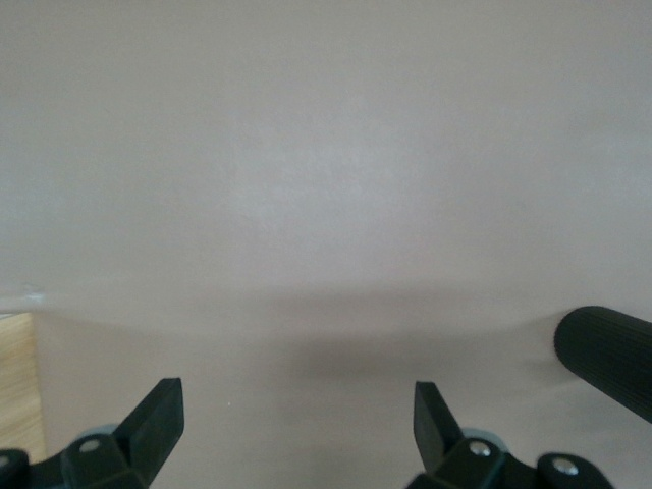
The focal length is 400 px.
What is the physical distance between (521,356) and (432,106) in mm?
345

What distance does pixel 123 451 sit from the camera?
0.380 ft

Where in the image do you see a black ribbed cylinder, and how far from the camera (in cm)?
(605, 358), 42.6 cm

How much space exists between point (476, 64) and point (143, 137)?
1.434 feet

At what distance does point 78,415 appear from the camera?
0.531 metres

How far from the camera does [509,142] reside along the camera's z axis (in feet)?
1.643

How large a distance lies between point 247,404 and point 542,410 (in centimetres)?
39.3

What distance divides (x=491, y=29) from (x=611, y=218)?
0.943ft

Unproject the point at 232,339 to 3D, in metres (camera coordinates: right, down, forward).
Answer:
(-0.127, 0.124, 0.521)

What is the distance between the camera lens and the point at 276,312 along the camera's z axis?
1.699 ft

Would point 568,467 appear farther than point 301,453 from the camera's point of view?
No

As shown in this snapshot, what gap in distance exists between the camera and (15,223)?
0.519 meters

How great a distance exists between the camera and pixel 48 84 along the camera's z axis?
0.508 meters

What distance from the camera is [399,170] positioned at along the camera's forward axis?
50.5cm

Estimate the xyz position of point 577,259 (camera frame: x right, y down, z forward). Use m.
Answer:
(0.323, 0.017, 0.508)

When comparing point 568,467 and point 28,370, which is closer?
point 568,467

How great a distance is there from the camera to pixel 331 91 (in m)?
0.501
